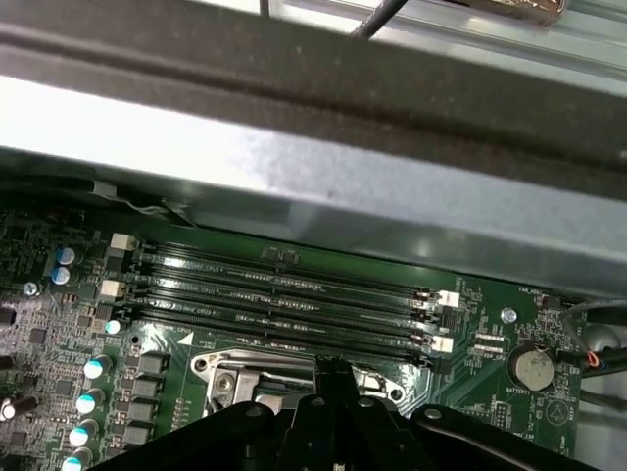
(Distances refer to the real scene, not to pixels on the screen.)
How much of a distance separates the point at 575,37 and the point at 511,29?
0.043 metres

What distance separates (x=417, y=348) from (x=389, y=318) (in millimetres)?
20

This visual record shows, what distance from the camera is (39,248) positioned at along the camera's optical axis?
0.182 metres

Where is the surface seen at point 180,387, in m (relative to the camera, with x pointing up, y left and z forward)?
(-0.068, 0.061, 0.181)

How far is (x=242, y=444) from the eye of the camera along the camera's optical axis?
3.60 inches

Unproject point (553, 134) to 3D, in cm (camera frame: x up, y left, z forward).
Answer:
(1.2, -2.6, 4.2)

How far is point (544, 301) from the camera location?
201 mm

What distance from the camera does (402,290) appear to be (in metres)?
0.192

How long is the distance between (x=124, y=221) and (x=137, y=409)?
0.087 metres

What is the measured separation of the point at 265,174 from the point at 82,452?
19.3 cm

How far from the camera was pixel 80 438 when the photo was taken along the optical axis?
0.168 metres

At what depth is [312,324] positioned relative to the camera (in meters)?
0.187

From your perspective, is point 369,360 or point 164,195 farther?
point 369,360

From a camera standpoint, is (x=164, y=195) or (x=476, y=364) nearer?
(x=164, y=195)

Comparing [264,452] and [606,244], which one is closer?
[606,244]

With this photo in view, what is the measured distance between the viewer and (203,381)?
18.2 centimetres

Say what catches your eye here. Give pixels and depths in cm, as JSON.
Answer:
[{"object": "case wall", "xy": [313, 187], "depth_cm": 4.1}]

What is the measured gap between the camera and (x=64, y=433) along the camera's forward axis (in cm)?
17.5
